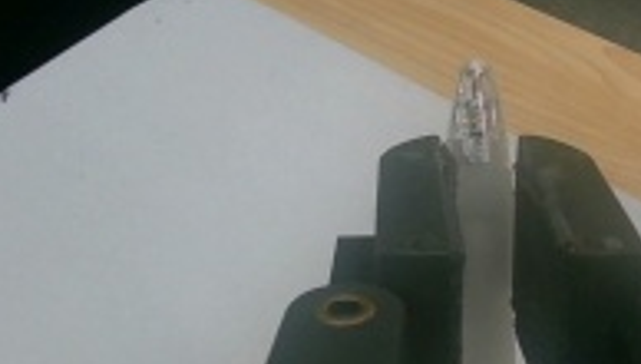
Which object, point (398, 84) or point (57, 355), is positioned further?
point (398, 84)

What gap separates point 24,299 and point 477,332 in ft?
0.825

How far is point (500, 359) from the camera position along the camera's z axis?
0.289ft

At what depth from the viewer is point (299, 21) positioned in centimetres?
38.6

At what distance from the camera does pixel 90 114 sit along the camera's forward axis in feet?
1.199

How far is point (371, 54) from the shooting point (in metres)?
0.391

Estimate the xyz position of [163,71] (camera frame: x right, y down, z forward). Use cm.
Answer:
(-7.7, -5.5, 37.7)

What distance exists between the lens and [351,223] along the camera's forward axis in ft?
0.974

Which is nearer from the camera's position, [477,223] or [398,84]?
[477,223]

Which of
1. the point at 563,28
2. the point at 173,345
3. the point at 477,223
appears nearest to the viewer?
the point at 477,223

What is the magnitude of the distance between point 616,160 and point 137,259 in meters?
0.214

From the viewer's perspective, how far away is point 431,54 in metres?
0.384

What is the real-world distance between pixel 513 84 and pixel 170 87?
0.171 metres

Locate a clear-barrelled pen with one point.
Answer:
(484, 220)

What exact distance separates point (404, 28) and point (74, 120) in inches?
6.96

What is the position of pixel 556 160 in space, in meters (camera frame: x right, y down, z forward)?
(0.033, -0.003, 0.097)

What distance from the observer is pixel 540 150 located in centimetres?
10.0

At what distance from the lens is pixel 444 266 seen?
0.078 metres
